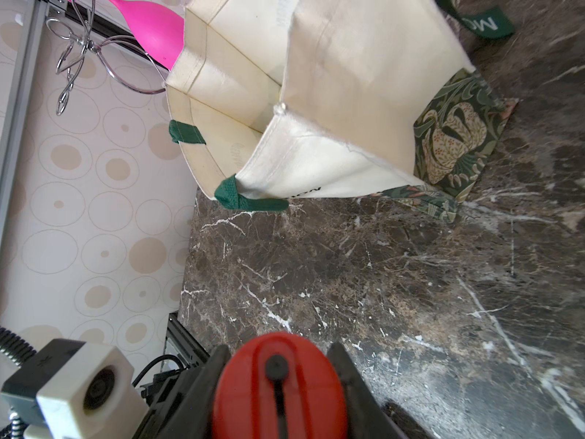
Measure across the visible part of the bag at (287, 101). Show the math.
Real size ~ 39.1 cm
Endpoints: (167, 95), (508, 114)
Size in the image = sqrt((508 - 167)**2 + (114 - 95)**2) = 342 px
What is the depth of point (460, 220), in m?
0.263
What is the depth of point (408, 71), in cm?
19.0
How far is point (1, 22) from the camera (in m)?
0.529
